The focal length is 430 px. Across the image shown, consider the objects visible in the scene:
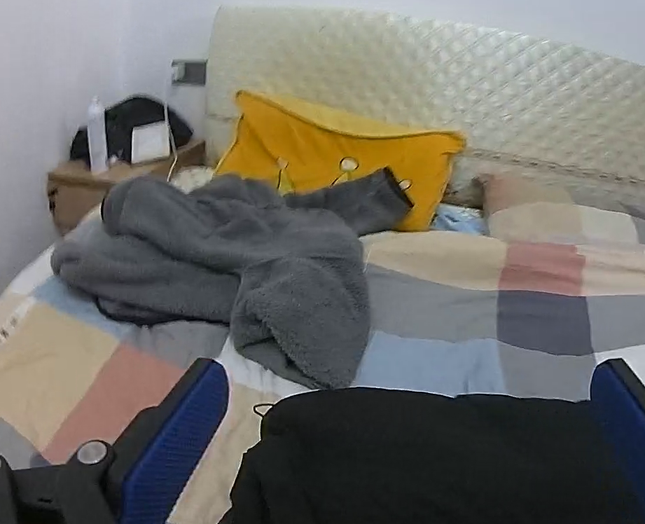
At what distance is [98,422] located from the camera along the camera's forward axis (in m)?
0.491

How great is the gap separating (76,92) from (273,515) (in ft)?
4.825

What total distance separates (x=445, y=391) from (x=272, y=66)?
1.006 metres

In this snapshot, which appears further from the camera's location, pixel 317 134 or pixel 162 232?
pixel 317 134

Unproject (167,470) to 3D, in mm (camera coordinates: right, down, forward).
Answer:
(-37, 46, 85)

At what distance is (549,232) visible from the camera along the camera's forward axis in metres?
0.884

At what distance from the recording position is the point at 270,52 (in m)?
1.149

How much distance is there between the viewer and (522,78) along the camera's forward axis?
3.303 ft

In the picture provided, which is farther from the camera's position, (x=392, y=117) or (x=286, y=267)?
(x=392, y=117)

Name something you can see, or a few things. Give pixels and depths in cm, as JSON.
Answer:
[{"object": "black garment", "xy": [435, 518], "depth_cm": 24.8}, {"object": "quilted cream headboard", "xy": [519, 105], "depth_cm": 104.1}, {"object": "yellow pillow", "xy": [337, 154], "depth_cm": 109.1}, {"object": "bed", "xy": [554, 308], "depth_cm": 71.1}, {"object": "grey fleece garment", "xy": [246, 252], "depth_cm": 71.2}, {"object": "wooden nightstand", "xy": [85, 185], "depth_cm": 115.3}]

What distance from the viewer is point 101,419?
19.57 inches

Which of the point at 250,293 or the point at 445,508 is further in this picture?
the point at 250,293

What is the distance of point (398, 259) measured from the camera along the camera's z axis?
2.633 ft

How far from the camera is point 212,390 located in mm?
111

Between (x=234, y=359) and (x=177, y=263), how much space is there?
20.8 centimetres

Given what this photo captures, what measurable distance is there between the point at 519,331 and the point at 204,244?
0.560 meters

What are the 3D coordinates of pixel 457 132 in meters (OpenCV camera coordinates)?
(0.345, -0.339, 1.047)

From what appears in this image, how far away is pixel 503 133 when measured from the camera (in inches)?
42.69
